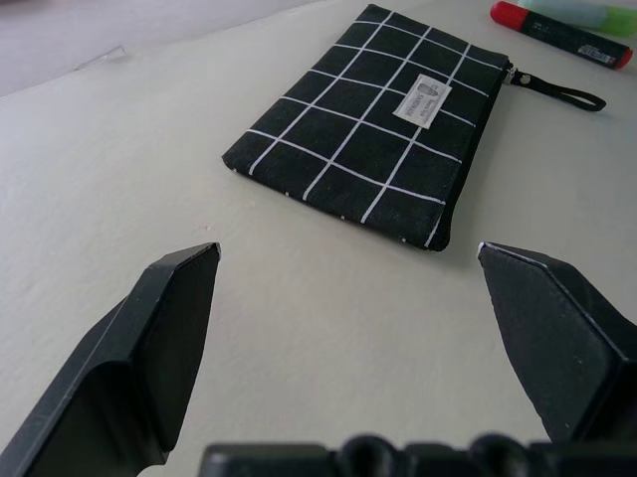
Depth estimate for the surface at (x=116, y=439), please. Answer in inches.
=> The depth is 2.4 inches.
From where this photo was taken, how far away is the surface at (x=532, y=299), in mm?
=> I'd estimate 79 millimetres.
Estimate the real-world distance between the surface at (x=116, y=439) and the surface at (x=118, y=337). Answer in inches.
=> 0.6 inches or so.
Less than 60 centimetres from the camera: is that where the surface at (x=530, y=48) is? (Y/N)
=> Y
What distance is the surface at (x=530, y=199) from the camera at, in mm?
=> It's roughly 234 millimetres from the lens.
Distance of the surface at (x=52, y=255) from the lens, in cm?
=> The depth is 18.9 centimetres.
